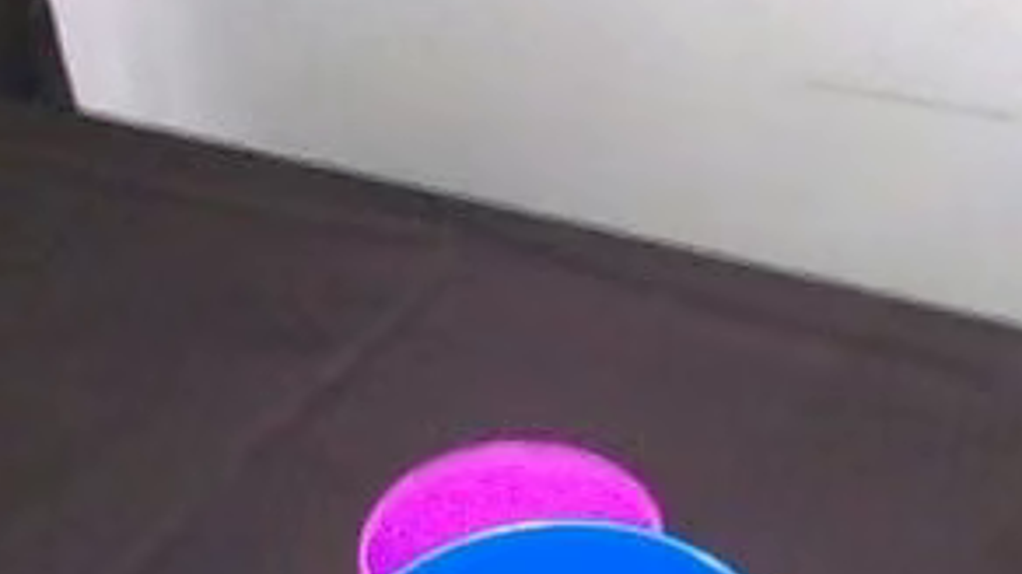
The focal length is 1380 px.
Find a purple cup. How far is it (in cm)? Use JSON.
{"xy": [505, 484], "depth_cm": 32.1}
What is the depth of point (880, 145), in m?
0.750
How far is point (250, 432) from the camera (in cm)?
46.4
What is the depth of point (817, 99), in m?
0.755
